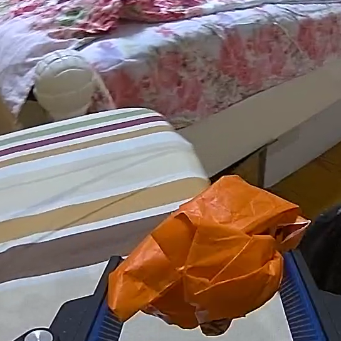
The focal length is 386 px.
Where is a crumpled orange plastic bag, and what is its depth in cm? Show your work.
Pixel: (209, 259)
Edge pixels: (169, 217), (250, 312)
Size in the image = √((250 - 169)² + (312 - 217)²) = 125 px
Physical size ≈ 3.3 cm
Distance = focal length × physical size / size in the image = 386 × 3.3 / 125 = 10.2 cm
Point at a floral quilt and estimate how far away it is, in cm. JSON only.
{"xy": [175, 12], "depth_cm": 70.9}
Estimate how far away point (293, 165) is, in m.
1.284
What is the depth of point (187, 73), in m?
0.715
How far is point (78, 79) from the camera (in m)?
0.507
